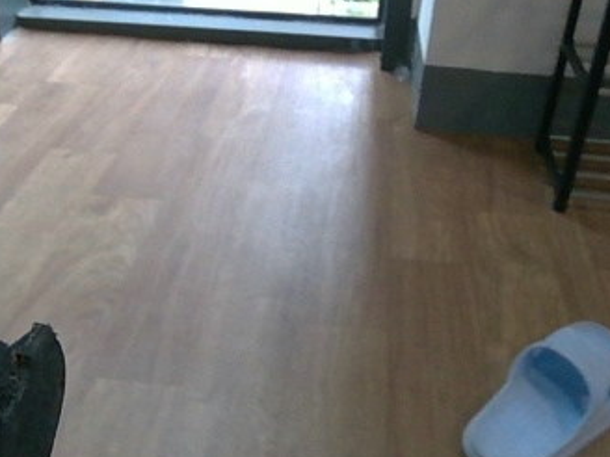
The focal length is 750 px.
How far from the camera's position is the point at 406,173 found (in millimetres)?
1135

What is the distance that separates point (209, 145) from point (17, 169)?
29.9 cm

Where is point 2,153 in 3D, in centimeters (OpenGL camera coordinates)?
(-48.4, 12.1, -117.3)

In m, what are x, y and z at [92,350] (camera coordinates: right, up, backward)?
(-0.232, -0.133, -0.812)

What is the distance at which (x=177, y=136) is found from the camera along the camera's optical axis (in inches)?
48.35

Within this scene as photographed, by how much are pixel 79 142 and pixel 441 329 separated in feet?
2.263

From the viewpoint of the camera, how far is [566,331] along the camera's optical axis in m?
0.751

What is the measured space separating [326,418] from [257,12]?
3.990 ft

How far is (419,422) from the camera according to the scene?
74.3 cm

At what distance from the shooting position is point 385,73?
4.799ft

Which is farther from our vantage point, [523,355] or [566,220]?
[566,220]

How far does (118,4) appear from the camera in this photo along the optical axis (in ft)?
5.792

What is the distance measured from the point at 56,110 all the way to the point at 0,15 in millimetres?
481

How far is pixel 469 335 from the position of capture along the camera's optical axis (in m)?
0.844

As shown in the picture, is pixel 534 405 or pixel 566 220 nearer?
pixel 534 405

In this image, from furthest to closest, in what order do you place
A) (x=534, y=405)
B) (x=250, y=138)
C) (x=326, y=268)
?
(x=250, y=138) → (x=326, y=268) → (x=534, y=405)

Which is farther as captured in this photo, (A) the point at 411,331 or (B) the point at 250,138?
(B) the point at 250,138

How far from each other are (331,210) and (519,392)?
1.302 ft

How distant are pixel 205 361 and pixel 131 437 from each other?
118mm

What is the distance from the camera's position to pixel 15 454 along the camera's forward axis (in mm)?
86

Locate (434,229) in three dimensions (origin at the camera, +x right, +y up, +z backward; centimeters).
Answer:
(17.5, -0.1, -101.1)

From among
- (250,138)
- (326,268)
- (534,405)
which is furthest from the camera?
(250,138)

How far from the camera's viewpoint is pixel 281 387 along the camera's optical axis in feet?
2.537
